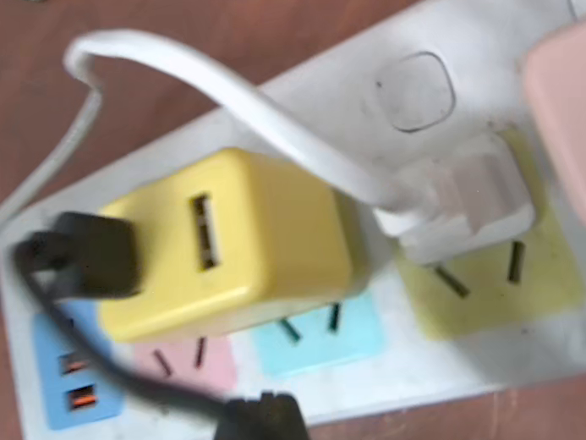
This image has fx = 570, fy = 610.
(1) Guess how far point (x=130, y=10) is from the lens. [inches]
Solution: ~7.8 inches
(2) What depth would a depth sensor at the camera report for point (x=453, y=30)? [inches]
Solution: ~4.7 inches
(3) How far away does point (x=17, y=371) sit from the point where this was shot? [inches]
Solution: ~7.7 inches
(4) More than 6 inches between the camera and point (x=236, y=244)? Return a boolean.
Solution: False
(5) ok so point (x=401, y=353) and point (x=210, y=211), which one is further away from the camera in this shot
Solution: Point (x=401, y=353)
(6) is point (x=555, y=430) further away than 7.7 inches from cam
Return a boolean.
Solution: False
